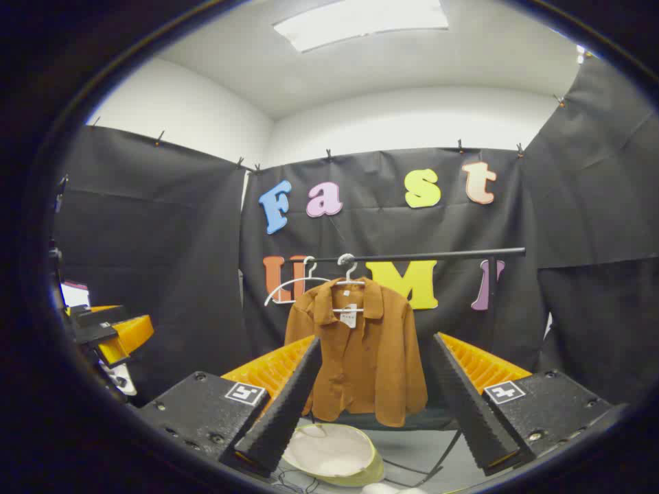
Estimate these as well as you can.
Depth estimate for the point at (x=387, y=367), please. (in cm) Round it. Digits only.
57
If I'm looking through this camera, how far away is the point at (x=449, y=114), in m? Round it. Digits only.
1.39
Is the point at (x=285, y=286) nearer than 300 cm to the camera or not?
Yes.
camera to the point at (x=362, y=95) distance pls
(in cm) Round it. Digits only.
183
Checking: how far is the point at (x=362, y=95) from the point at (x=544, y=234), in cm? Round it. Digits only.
226
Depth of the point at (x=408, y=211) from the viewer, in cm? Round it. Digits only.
110
